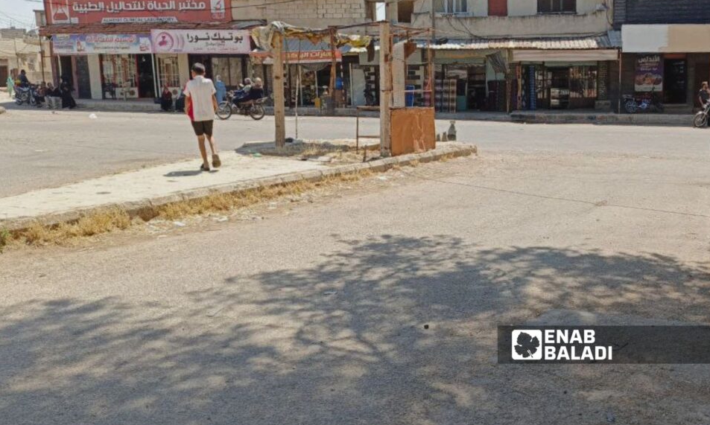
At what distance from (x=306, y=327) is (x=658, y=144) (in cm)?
1531

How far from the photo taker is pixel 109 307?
17.2 ft

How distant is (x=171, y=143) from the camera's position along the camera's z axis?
16.3m

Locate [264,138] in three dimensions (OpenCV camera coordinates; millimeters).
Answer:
(-2211, -1808, 17922)

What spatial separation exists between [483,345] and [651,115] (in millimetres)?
26565

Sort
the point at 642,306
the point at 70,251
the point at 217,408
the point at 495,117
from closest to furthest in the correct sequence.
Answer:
1. the point at 217,408
2. the point at 642,306
3. the point at 70,251
4. the point at 495,117

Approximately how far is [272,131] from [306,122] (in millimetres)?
5152

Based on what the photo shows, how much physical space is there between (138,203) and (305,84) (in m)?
28.2

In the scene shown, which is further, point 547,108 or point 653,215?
point 547,108

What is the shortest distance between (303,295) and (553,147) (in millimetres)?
13232

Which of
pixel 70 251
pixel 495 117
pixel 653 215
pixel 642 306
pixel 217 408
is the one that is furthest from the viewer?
pixel 495 117

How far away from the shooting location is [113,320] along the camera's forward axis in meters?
4.92

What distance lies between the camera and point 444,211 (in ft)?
30.5

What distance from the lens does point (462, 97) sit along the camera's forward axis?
35379 mm

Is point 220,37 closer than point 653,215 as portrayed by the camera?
No

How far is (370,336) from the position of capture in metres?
4.62

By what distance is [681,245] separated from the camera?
7.21 metres

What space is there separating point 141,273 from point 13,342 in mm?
1745

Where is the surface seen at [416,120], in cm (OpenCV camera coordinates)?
(120, -182, 1441)

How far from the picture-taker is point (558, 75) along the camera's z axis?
34.3 metres

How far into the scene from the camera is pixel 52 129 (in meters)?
19.8

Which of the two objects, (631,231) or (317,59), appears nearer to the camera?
(631,231)

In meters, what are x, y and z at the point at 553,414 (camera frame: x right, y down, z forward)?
(0.96, 0.98, 3.57)
